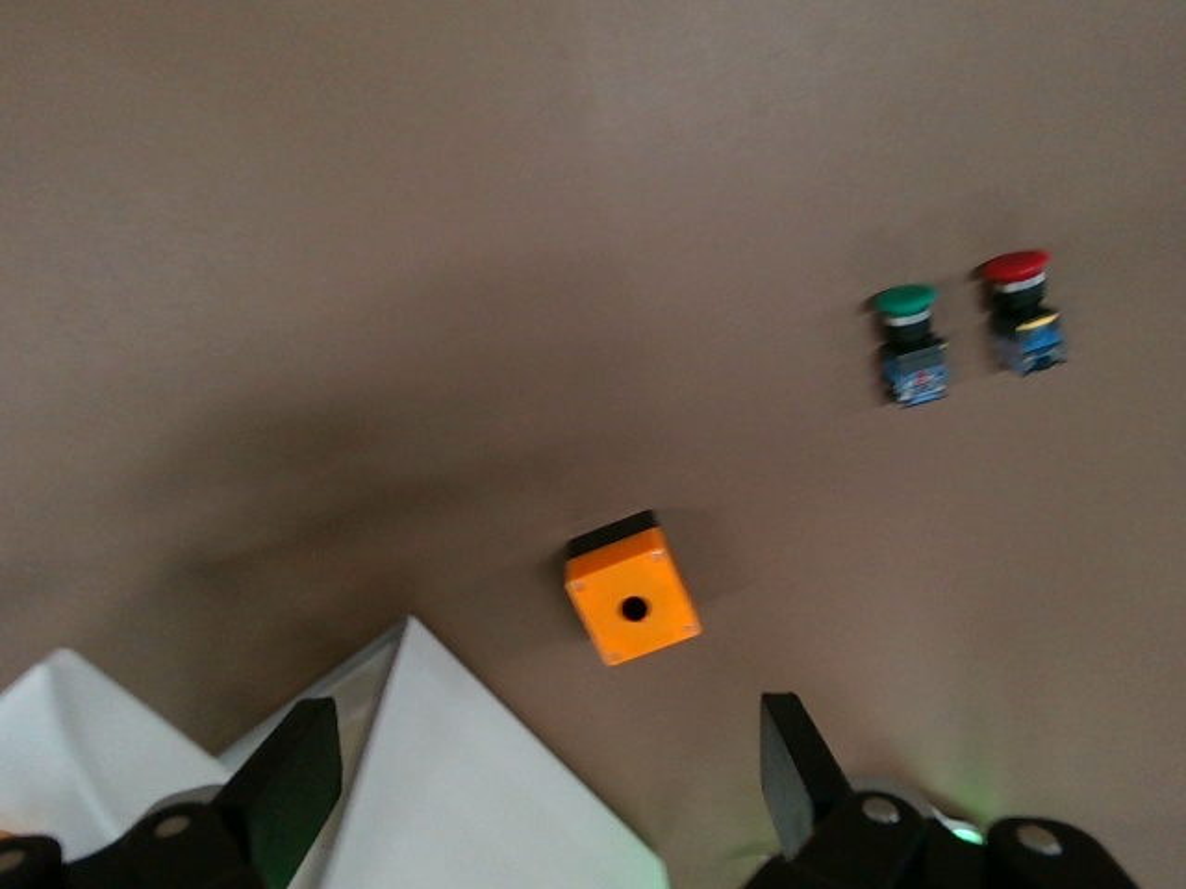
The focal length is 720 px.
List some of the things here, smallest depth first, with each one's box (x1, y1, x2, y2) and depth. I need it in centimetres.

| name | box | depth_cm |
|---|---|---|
| white angular object | [293, 619, 669, 889] | 46.6 |
| green push button | [877, 283, 938, 319] | 47.5 |
| orange box | [565, 511, 700, 665] | 50.1 |

